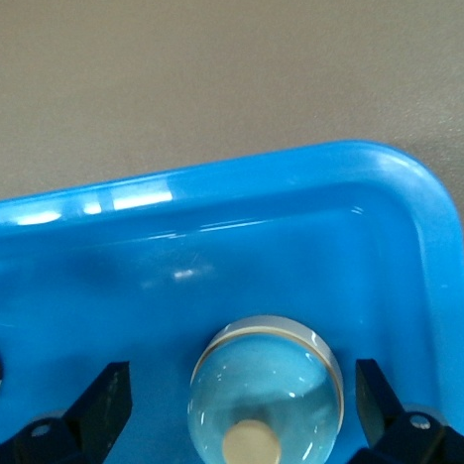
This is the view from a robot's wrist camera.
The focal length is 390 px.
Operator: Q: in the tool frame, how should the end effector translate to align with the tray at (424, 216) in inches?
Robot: 2.4 inches to the right; 2.7 inches up
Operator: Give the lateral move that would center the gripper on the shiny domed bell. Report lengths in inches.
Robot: 0.4 inches to the right
